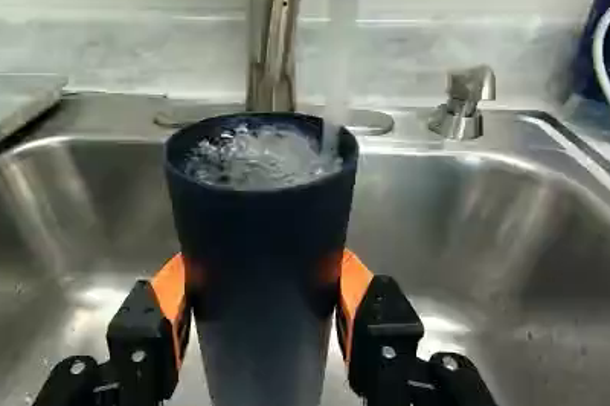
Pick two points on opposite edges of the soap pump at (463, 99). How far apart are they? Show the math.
Actual size ≈ 6.8 cm
Opposite edges: (450, 140), (475, 68)
Apparent size = sqrt((475 - 450)^2 + (140 - 68)^2) = 76 px
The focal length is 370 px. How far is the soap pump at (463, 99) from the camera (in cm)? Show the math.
Depth = focal length * actual size / apparent size = 370 * 6.8 / 76 = 33.1 cm
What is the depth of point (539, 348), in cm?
31.6
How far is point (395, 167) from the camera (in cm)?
35.0
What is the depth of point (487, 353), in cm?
37.2
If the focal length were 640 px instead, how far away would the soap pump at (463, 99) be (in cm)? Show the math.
Depth = focal length * actual size / apparent size = 640 * 6.8 / 76 = 57.3 cm
